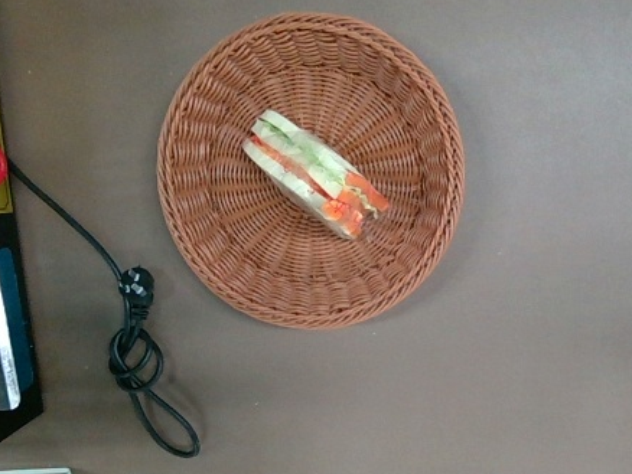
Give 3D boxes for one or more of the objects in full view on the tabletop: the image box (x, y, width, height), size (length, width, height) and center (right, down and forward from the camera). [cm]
black power cord: [9, 160, 192, 298], [36.1, 9.1, 3.2], [-21.0, 7.4, 62.2] cm

